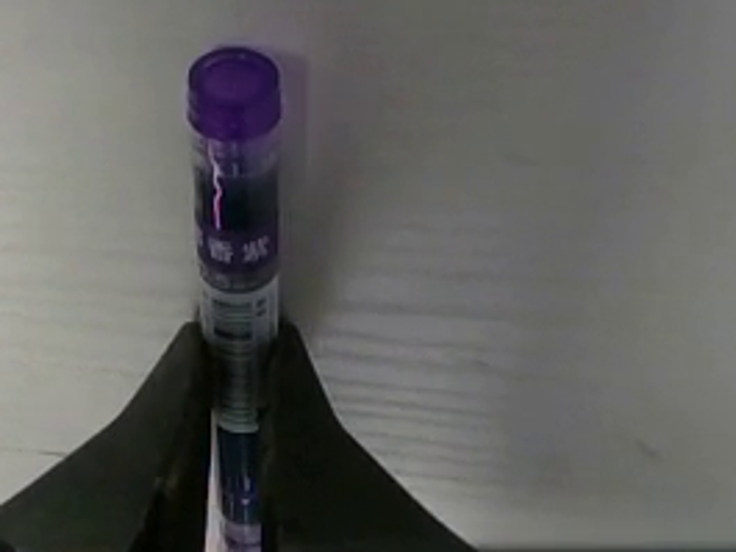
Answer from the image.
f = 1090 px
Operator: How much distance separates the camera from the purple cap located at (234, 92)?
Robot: About 0.109 meters
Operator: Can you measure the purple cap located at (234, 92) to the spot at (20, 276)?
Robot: About 0.051 meters
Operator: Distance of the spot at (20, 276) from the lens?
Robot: About 0.144 meters
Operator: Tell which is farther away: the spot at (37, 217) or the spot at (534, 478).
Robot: The spot at (534, 478)
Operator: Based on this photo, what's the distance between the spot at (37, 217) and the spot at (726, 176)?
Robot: About 0.081 meters
